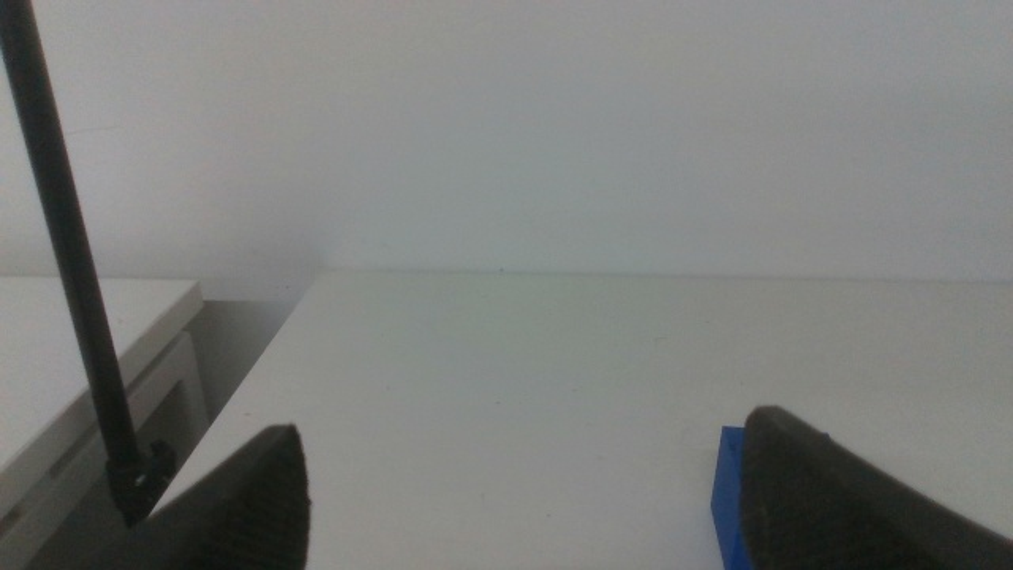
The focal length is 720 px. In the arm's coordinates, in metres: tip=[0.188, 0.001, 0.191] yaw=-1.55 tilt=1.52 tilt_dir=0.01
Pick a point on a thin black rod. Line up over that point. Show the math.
Thin black rod: at (65, 271)
Spot straight below the gripper: below the picture
Error right in the picture ≈ -0.257 m
Error up in the picture ≈ 0.293 m
Picture right, in the arm's axes = (cos(yaw), sin(yaw)) = (cos(-1.55), sin(-1.55)) = (0.021, -1.000)
Picture up, in the arm's axes = (-sin(yaw), cos(yaw)) = (1.000, 0.021)
Move = error right · picture right + error up · picture up = -0.257 · (0.021, -1.000) + 0.293 · (1.000, 0.021) = (0.288, 0.263) m
Goal = tip + move = (0.188, 0.001) + (0.288, 0.263) = (0.476, 0.264) m
Length of the move = √(0.288² + 0.263²) = 0.390 m
Lined up before the move (within 0.02 m)? 0.390 ≥ 0.02, so no
